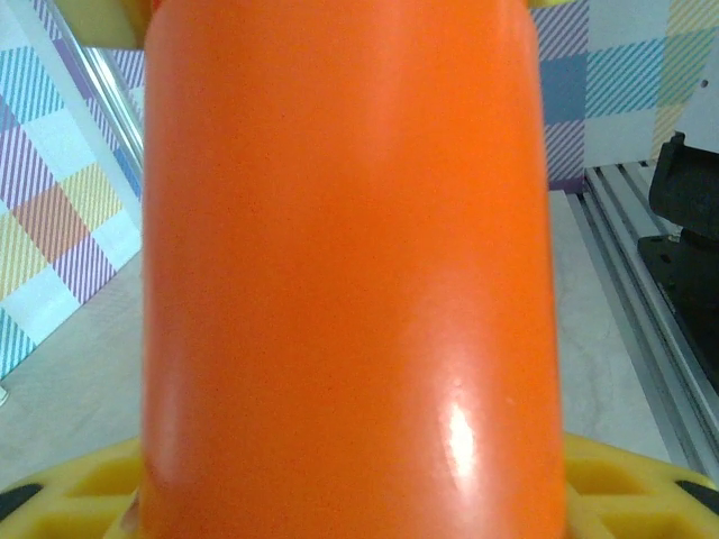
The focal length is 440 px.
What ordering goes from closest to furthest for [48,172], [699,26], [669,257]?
[669,257] < [699,26] < [48,172]

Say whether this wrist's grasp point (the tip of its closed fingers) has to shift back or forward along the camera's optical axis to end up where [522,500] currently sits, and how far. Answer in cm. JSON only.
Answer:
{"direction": "back", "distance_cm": 4.2}

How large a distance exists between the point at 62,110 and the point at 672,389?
0.850 metres

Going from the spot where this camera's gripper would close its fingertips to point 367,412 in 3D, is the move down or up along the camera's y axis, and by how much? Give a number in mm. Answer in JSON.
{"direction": "up", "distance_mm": 20}

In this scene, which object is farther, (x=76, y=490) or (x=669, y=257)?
(x=669, y=257)

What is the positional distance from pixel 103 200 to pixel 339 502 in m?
0.818

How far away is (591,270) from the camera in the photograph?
468mm

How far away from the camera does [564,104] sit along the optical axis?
61.7 centimetres

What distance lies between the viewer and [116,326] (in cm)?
59.7

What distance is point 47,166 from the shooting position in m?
0.647

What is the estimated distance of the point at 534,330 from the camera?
0.054 metres

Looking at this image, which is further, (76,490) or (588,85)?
(588,85)

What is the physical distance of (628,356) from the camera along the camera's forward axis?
14.39 inches

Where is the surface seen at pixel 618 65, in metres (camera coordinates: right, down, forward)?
(0.350, -0.271, 0.576)

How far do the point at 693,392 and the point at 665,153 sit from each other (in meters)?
0.182

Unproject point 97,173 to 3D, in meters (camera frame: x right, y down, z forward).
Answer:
(-0.427, -0.163, 0.729)

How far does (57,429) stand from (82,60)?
0.582 metres

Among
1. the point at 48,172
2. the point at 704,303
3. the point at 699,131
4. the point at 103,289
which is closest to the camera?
the point at 699,131

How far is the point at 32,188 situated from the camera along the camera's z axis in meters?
0.619

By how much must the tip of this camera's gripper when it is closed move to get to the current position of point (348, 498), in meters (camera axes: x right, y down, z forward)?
(-0.001, -0.011, -0.046)

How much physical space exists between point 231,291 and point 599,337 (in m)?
0.417

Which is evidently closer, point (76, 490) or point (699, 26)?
point (76, 490)

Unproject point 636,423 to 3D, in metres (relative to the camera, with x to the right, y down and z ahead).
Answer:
(0.205, 0.111, 0.316)

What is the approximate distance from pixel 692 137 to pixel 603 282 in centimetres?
17.7

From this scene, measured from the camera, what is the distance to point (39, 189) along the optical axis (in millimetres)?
632

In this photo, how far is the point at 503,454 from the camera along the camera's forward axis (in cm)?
5.0

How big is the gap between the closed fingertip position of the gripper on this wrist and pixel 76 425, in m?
0.476
